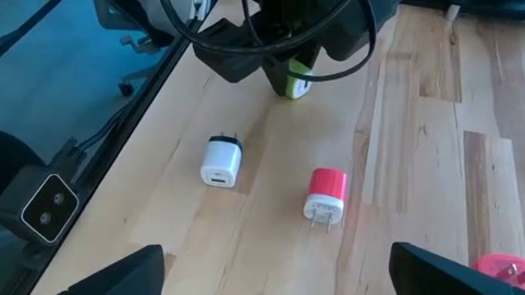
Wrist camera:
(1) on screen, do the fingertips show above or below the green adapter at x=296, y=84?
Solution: below
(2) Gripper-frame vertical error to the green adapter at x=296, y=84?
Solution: 36 millimetres up
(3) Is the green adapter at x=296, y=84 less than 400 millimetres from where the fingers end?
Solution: yes
